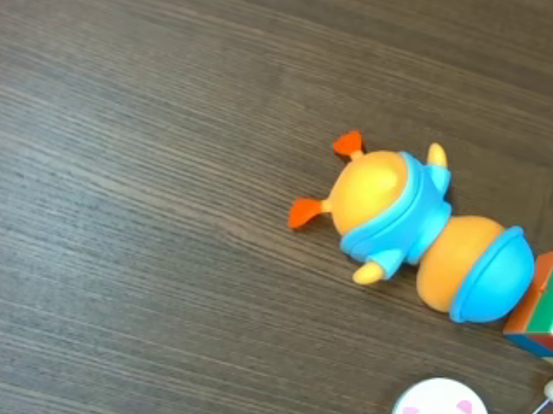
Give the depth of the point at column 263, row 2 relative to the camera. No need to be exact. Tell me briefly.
I'd estimate 32 centimetres.

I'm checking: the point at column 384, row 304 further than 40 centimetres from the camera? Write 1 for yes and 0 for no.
0

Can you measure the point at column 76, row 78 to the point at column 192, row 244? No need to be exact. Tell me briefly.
Approximately 11 centimetres.

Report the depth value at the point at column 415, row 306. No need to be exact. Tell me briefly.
It's about 28 centimetres away.

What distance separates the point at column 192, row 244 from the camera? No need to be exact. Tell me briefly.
It's 29 centimetres away.

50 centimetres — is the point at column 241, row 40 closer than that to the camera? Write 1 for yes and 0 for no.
1

